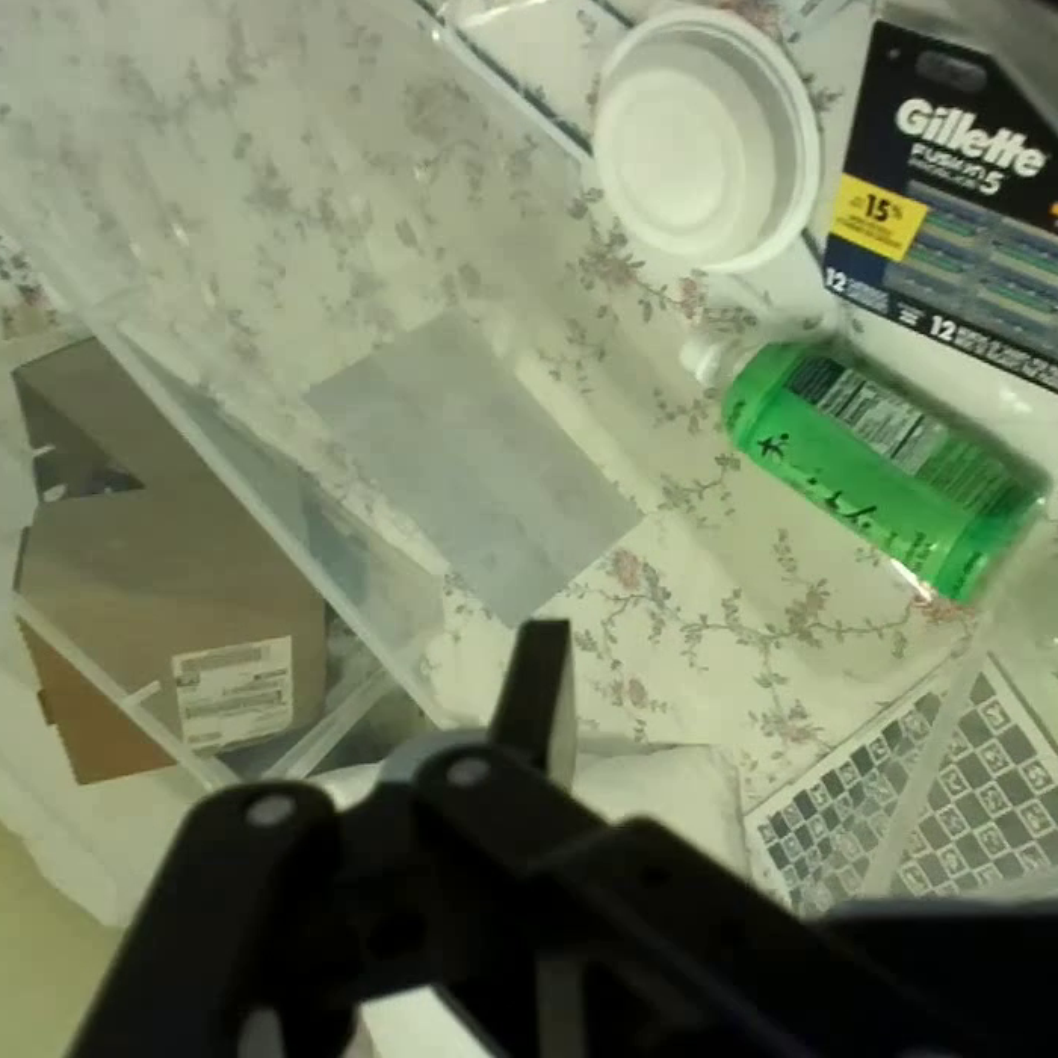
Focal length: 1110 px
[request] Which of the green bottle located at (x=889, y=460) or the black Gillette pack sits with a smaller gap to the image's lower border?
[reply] the green bottle
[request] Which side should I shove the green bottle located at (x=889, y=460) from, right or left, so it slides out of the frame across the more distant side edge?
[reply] right
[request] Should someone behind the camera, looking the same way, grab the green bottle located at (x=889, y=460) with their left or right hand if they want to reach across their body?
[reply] left
